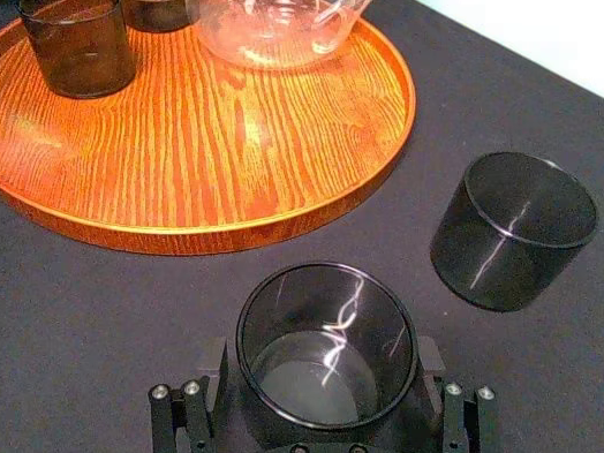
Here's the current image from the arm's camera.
<question>Find the tray. Give the pixel, then the depth in m.</question>
<answer>(198,150), 0.300 metres</answer>
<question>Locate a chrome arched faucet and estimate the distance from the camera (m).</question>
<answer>The camera can't see the chrome arched faucet from here.</answer>
<question>So how far away from us is the spot at pixel (137,212) in this picture?</question>
<answer>Looks like 0.262 metres.</answer>
<question>Estimate depth: the spot at pixel (522,19).</question>
<answer>I'd estimate 0.423 metres.</answer>
